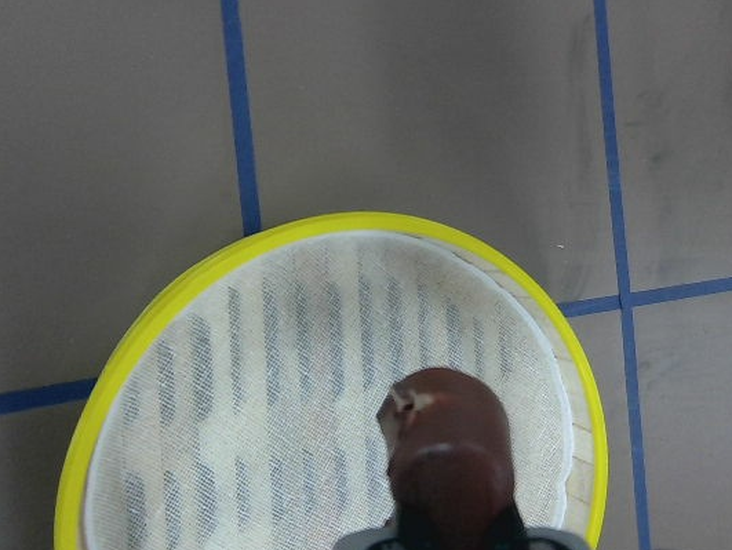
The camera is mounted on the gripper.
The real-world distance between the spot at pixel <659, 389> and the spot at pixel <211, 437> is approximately thirty-two centimetres.
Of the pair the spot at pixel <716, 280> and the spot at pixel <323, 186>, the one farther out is the spot at pixel <716, 280>.
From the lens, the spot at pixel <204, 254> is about thirty-five centimetres away.
